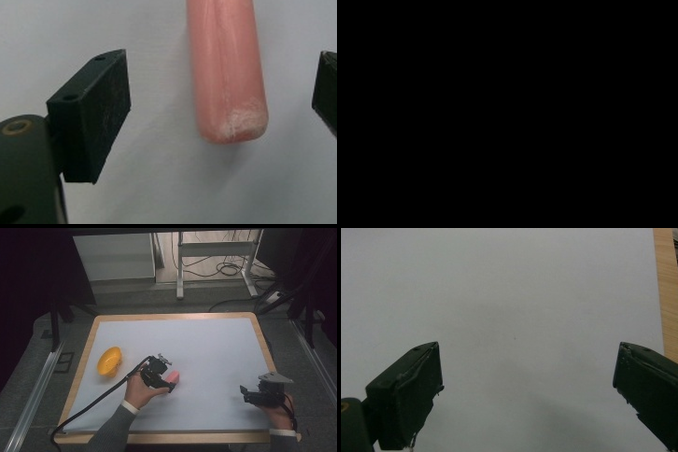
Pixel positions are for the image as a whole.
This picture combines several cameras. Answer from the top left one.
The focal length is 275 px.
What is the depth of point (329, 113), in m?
0.098
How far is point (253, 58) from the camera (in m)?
0.113
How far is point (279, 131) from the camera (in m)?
0.160
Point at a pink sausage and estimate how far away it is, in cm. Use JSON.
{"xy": [226, 51], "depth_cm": 11.2}
